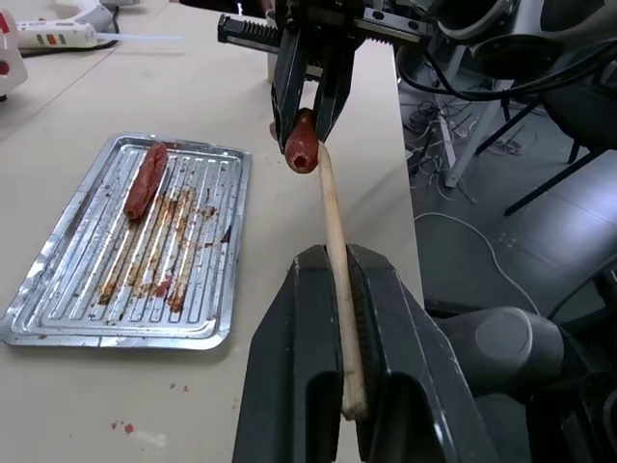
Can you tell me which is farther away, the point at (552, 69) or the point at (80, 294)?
The point at (552, 69)
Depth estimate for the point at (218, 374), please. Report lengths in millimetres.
240 mm
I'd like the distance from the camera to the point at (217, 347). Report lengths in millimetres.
251 mm
